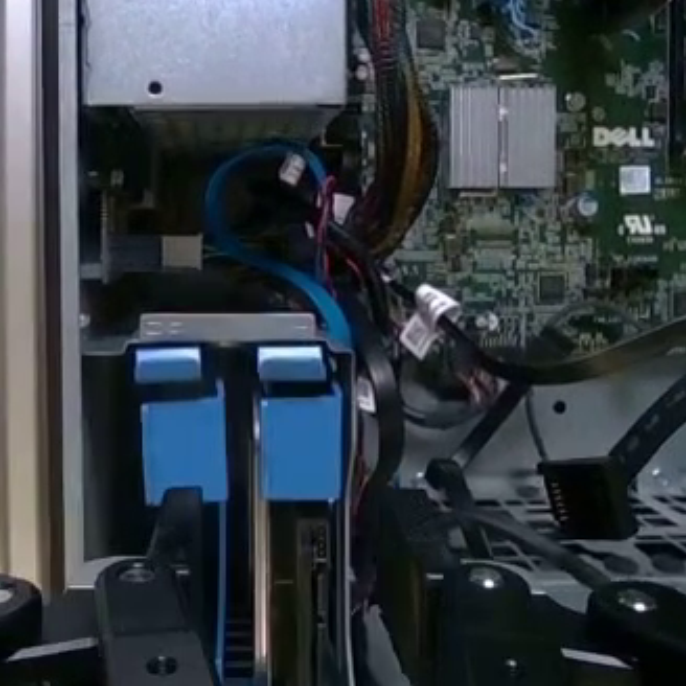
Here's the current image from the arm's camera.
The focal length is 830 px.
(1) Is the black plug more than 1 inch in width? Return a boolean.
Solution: False
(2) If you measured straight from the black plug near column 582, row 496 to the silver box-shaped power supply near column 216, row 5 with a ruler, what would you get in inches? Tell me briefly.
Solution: I'd say 5.2 inches.
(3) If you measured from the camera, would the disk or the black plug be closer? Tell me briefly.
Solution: The black plug is nearer the lens.
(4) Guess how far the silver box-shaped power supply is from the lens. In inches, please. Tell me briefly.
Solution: I'd estimate 7.7 inches.
